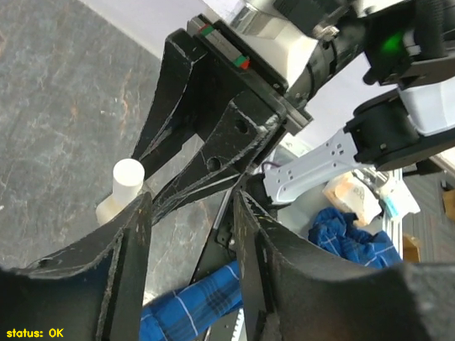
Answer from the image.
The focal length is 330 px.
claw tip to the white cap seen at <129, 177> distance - 3.6 cm
